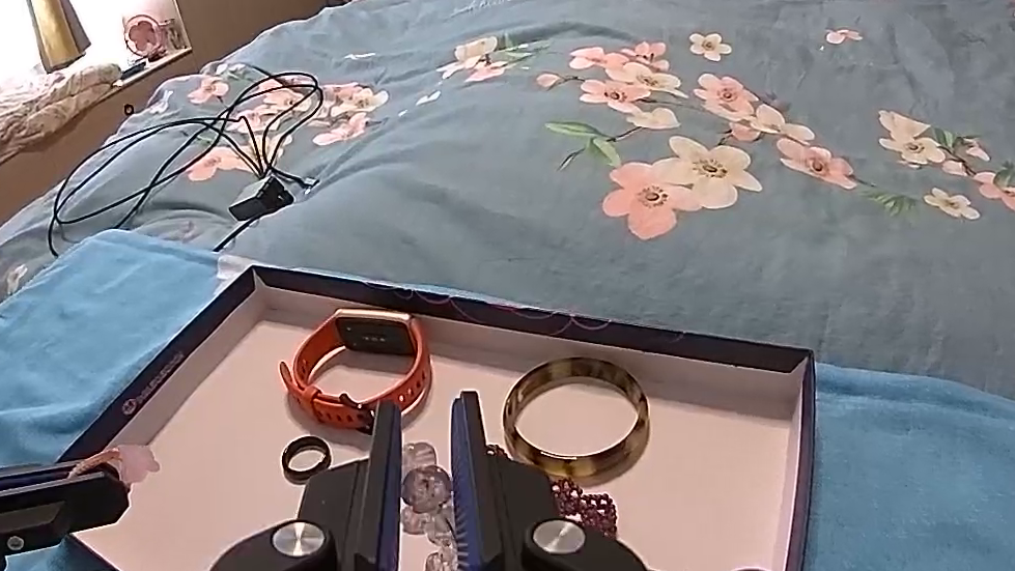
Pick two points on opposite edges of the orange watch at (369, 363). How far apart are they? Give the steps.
Actual span ≈ 6.6 cm
Opposite edges: (315, 418), (414, 319)
Apparent span = √((414 − 315)² + (418 − 319)²) = 140 px
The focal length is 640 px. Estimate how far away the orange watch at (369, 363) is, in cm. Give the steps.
Distance from the camera = focal length × actual span / apparent span = 640 × 6.6 / 140 = 30.2 cm
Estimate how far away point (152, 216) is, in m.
0.769
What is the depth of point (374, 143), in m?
0.679
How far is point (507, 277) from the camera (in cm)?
47.9
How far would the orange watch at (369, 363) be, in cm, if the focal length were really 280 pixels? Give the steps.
Distance from the camera = focal length × actual span / apparent span = 280 × 6.6 / 140 = 13.2 cm
